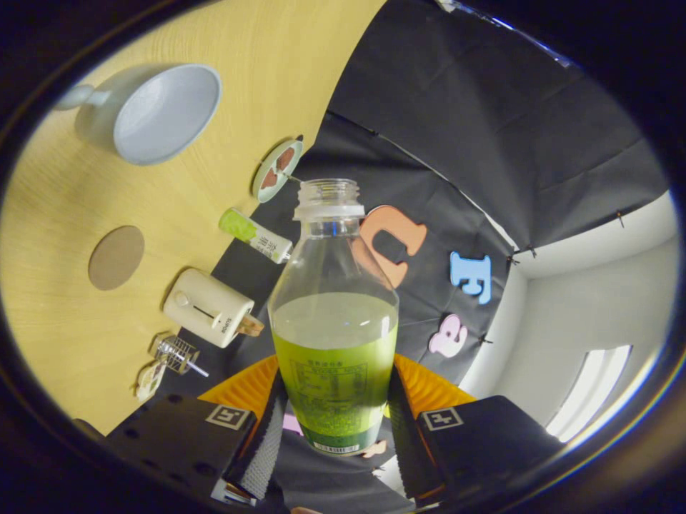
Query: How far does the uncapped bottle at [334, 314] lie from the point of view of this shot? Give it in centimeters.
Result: 9.4 centimeters
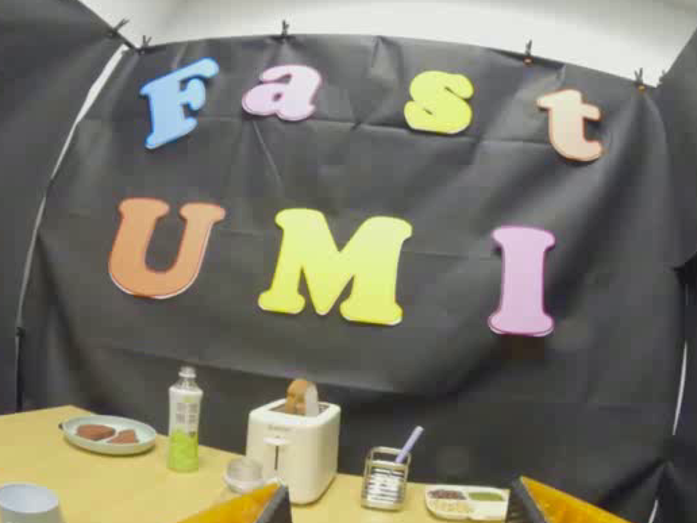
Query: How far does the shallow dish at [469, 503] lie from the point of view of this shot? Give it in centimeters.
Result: 59.5 centimeters
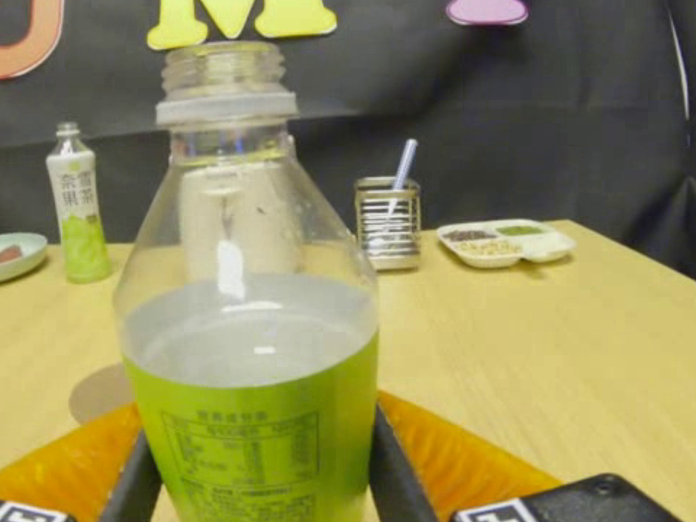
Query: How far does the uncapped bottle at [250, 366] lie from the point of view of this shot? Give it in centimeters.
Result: 9.4 centimeters
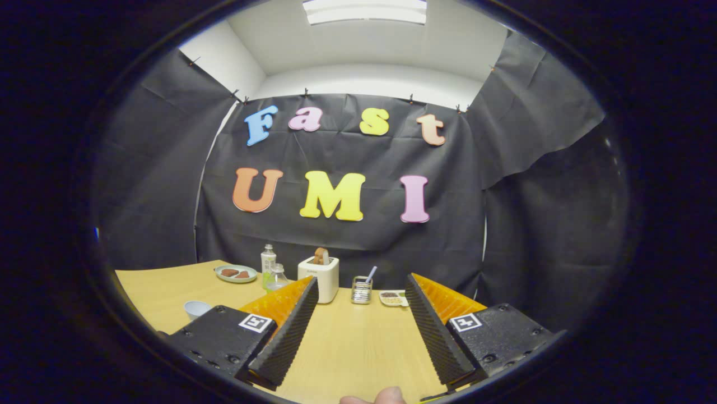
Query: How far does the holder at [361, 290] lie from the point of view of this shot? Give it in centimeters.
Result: 61.8 centimeters
